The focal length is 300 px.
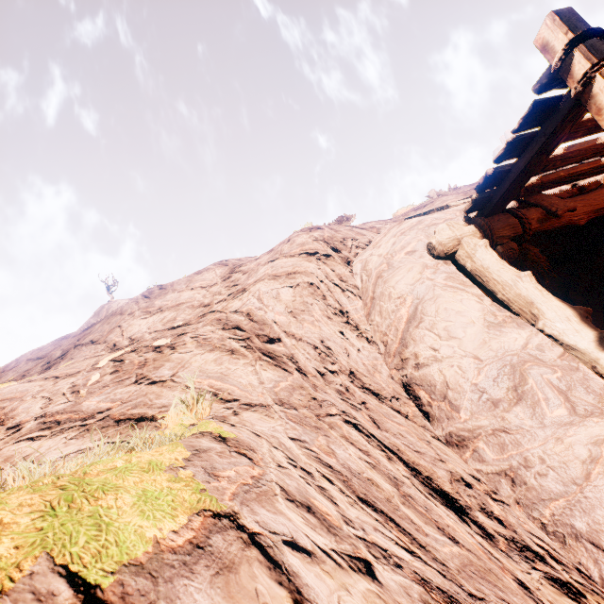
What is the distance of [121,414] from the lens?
243 centimetres

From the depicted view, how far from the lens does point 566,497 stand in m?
2.17

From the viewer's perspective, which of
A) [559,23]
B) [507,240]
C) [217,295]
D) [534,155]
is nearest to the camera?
[559,23]

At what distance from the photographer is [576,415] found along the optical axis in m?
2.29

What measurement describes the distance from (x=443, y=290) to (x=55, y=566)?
155 inches

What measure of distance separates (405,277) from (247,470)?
3.44 metres

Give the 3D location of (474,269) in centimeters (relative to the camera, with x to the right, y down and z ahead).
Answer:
(226, -43, 396)

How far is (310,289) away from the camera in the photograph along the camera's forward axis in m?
5.05

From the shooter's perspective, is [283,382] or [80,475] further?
[283,382]

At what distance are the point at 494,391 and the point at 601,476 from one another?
82cm

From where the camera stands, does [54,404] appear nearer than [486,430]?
No

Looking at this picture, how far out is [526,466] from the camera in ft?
7.86

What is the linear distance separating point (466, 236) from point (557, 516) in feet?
10.6

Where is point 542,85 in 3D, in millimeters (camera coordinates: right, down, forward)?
(2159, -1947, 2715)

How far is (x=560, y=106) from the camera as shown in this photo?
2965 millimetres

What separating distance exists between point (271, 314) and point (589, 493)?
144 inches

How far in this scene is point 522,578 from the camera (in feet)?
5.34

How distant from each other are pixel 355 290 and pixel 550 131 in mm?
2967

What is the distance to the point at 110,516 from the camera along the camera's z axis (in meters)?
0.82

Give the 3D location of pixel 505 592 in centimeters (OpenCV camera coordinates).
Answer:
(91, 130, 135)

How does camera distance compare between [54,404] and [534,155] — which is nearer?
[54,404]

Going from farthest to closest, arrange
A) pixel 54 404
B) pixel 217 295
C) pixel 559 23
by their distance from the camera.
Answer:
pixel 217 295, pixel 54 404, pixel 559 23

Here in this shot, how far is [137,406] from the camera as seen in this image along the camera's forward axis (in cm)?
254
